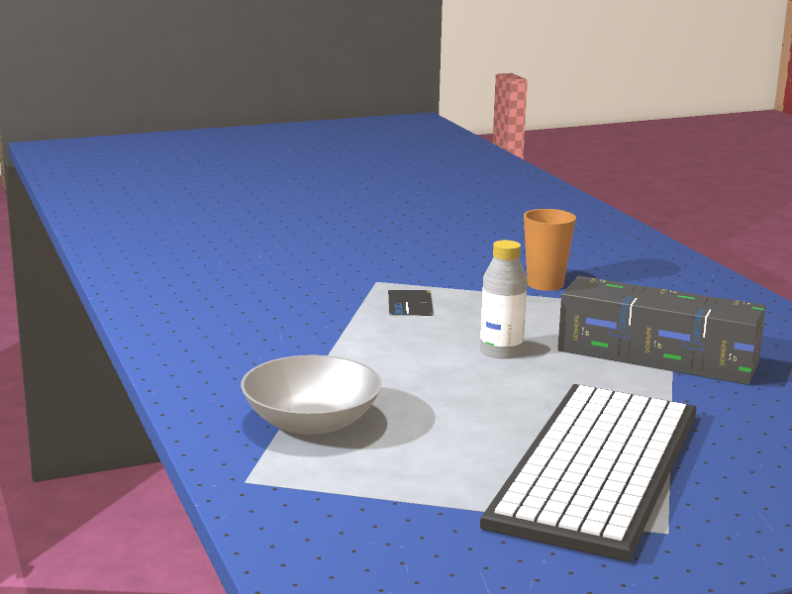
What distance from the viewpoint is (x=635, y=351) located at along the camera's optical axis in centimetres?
145.6

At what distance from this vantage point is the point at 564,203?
2.051 m

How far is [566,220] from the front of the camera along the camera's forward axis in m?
1.688

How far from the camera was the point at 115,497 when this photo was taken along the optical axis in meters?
2.534

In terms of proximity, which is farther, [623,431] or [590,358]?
[590,358]

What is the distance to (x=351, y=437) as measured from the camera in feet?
4.206

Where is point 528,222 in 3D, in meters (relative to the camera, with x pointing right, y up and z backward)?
(0.168, 0.095, -1.655)

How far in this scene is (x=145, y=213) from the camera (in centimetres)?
196.0

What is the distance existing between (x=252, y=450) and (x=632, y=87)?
4610 millimetres

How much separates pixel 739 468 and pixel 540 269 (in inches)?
19.53

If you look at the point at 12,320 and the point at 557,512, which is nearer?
the point at 557,512

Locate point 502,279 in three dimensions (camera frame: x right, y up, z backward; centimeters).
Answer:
(11.7, 1.9, -143.9)

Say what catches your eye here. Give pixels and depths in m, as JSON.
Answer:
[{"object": "box", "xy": [661, 329], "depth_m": 1.434}, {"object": "card", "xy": [410, 303], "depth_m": 1.625}]

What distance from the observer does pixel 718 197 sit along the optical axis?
4570mm

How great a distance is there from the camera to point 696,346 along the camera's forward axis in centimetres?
142.5

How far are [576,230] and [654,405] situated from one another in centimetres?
63.5

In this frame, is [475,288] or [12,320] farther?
[12,320]

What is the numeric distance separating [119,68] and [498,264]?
117.8 centimetres
